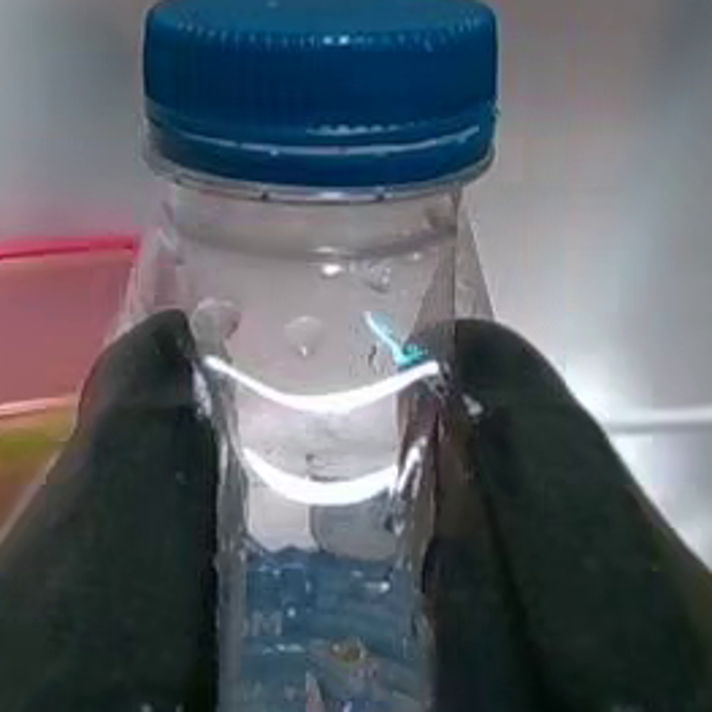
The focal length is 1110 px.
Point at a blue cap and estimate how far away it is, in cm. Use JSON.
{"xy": [323, 77], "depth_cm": 7.6}
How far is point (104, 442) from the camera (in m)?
0.075
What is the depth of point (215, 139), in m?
0.081
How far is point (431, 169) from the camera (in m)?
0.082
